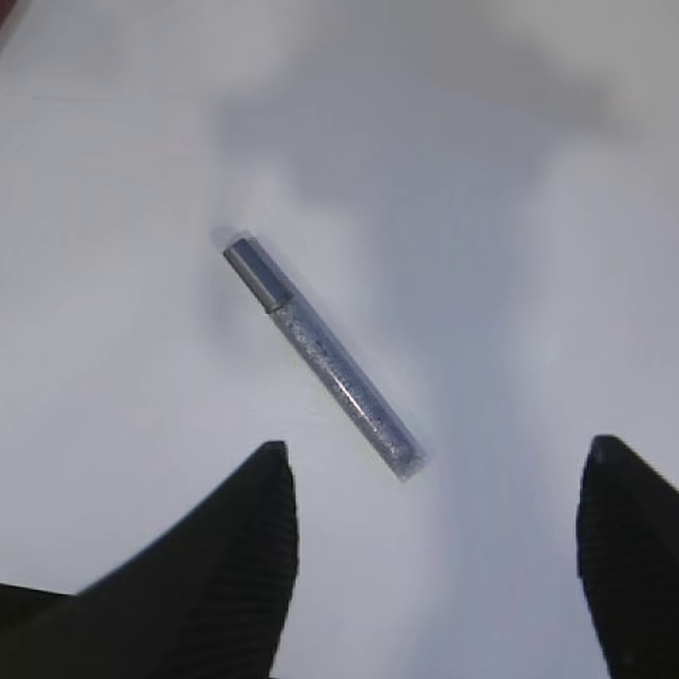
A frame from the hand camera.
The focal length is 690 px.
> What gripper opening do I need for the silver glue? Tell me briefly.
The silver glue: about 1.6 cm.
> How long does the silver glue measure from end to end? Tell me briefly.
Maybe 13.0 cm.
